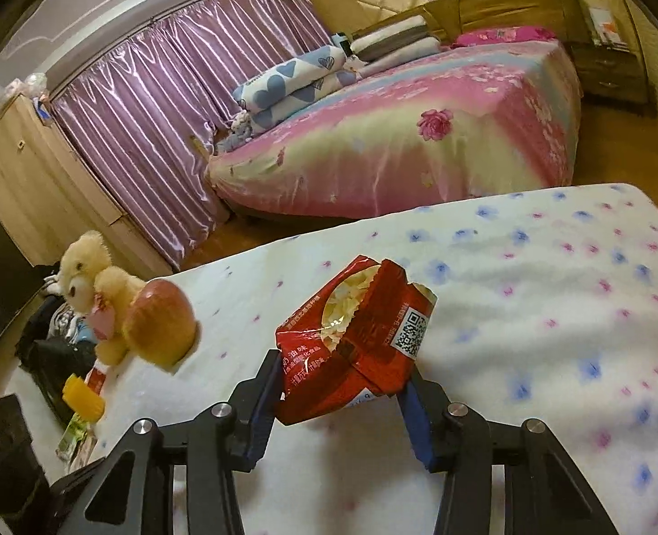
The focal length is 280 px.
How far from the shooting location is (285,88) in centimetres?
132.3

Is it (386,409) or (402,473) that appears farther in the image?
(386,409)

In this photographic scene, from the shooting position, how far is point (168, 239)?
2.143 meters

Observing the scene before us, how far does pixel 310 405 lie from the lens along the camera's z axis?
0.092 m

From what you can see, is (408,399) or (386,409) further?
(386,409)

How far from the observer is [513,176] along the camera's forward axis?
0.350 metres

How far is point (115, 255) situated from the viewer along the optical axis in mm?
1366

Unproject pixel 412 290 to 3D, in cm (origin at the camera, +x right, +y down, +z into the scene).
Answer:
(3.2, 0.9, 10.5)

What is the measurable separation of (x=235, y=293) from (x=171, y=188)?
2.260 meters

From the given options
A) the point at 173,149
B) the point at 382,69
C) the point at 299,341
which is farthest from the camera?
the point at 173,149

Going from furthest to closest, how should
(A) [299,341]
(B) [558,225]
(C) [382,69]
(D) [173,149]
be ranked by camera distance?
(D) [173,149] → (C) [382,69] → (B) [558,225] → (A) [299,341]

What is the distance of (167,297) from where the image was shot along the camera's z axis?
0.245 meters

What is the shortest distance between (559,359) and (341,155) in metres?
0.604

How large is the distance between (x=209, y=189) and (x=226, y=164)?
871mm

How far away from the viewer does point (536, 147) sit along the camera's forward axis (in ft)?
1.213

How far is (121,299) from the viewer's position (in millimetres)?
347

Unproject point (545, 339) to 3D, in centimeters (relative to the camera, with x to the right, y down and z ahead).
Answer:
(10.4, 3.3, 10.1)

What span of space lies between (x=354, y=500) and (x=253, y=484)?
2.60 inches

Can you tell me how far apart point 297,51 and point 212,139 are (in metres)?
1.331

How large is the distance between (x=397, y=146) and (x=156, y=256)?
6.987ft

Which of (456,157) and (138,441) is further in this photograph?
(456,157)

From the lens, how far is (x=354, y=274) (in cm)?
12.4

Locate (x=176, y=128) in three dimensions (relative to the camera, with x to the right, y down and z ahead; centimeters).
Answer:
(-129.5, -120.2, 190.0)
